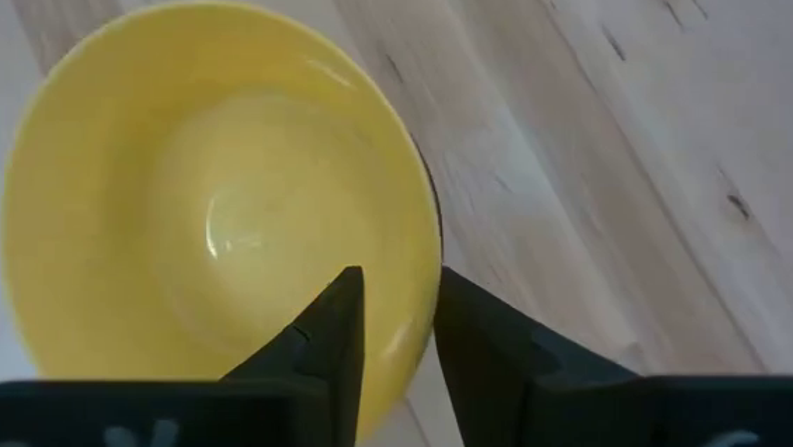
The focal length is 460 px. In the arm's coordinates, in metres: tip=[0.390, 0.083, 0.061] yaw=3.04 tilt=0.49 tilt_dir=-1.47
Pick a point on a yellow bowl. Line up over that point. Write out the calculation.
Yellow bowl: pixel (216, 175)
Going straight down, the gripper lands at: (398, 277)
Gap right in the picture ≈ -0.061 m
Gap up in the picture ≈ 0.033 m
Picture right, in the arm's axes = (cos(yaw), sin(yaw)) = (cos(3.04), sin(3.04)) = (-0.995, 0.101)
Picture up, in the arm's axes = (-sin(yaw), cos(yaw)) = (-0.101, -0.995)
Move = gap right · picture right + gap up · picture up = -0.061 · (-0.995, 0.101) + 0.033 · (-0.101, -0.995) = (0.057, -0.039) m
New position = tip + move = (0.390, 0.083) + (0.057, -0.039) = (0.447, 0.044) m
Distance to move = √(0.057² + (-0.039)²) = 0.069 m
Lined up to begin with (within 0.02 m)? 0.069 ≥ 0.02, so no
